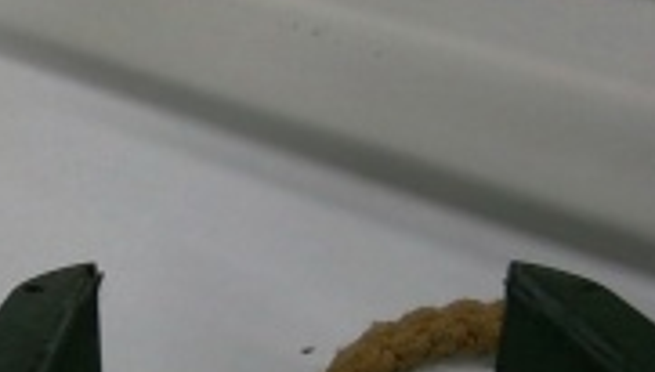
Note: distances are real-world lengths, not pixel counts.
how far between the spot at pixel (x=222, y=139) and the spot at pixel (x=226, y=135)
Answer:
1 mm.
What's the camera's distance to the spot at pixel (x=226, y=135)?
Answer:
161 mm.
Is the spot at pixel (x=294, y=362) or is the spot at pixel (x=197, y=142) the farther one from the camera?
Answer:
The spot at pixel (x=197, y=142).
Distance of the spot at pixel (x=106, y=139) from the lens?
Answer:
162 mm.
Estimate how far from the lens the spot at pixel (x=352, y=70) is.
Answer:
171 mm.
Q: distance between the spot at pixel (x=588, y=12) and the spot at pixel (x=352, y=70)?
Answer:
51 mm.
Give me the range from the camera to the spot at pixel (x=588, y=12).
Answer:
177 mm.
